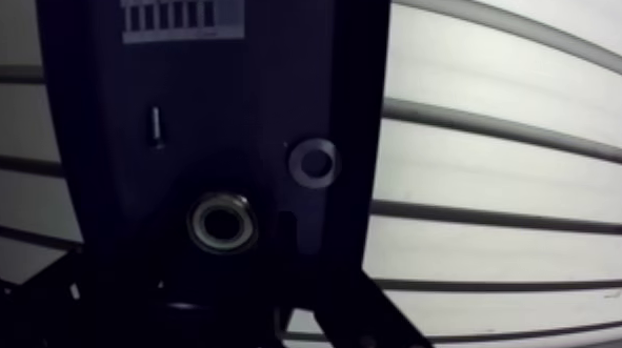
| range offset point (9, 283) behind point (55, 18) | 9.5 centimeters |
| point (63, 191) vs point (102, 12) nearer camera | point (102, 12) |
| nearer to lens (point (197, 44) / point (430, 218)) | point (197, 44) |
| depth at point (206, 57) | 15.0 centimeters |
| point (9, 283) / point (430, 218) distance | 27.6 centimeters |
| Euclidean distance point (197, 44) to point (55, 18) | 5.8 centimeters |
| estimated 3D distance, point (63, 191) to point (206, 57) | 10.9 centimeters |
